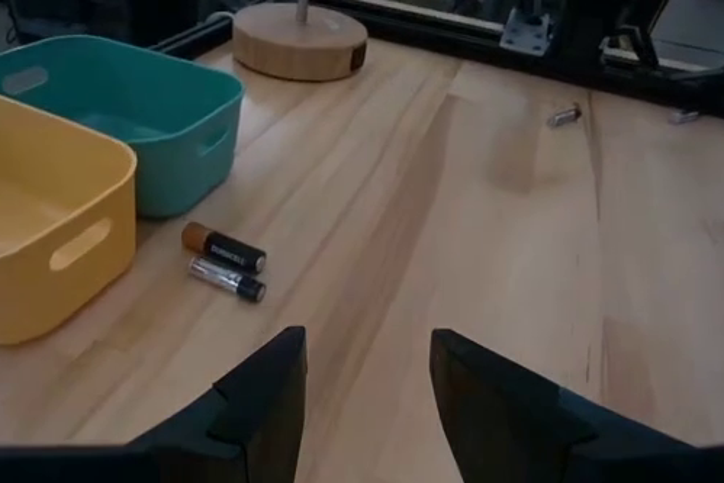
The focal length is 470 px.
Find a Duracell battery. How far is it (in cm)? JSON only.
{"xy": [206, 241], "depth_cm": 26.0}
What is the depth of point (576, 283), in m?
0.281
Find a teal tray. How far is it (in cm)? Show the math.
Pixel: (161, 102)
Edges: (44, 40), (228, 175)
Span in pixels = √((228 - 44)² + (175 - 40)²) = 228 px
Actual span ≈ 15.9 cm
Depth = focal length × actual span / span in pixels = 470 × 15.9 / 228 = 32.8 cm
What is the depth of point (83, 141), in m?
0.239
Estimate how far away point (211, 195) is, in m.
0.312
